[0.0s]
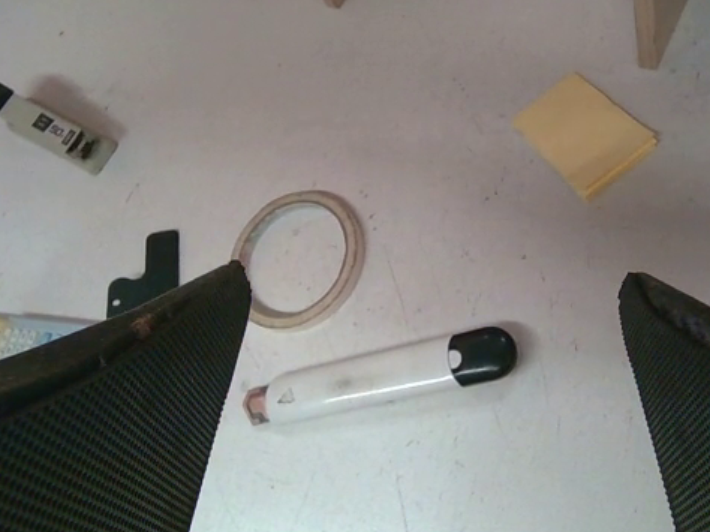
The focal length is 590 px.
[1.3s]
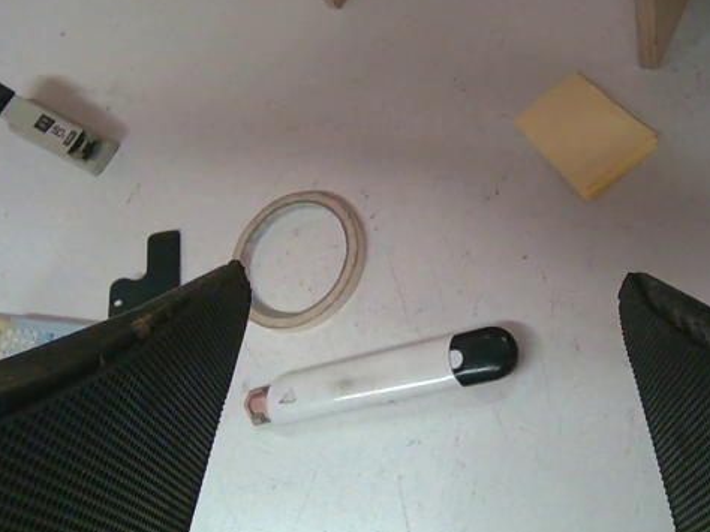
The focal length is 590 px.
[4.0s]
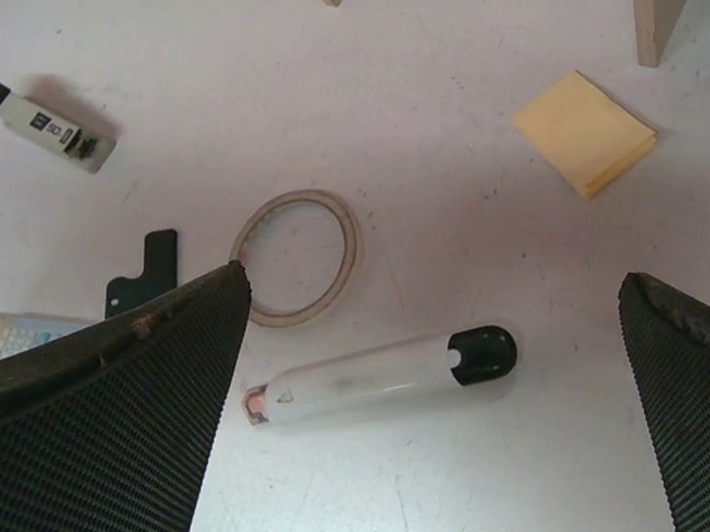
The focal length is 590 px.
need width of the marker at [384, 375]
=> 26 millimetres
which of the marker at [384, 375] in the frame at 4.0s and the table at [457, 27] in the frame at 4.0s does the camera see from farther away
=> the table
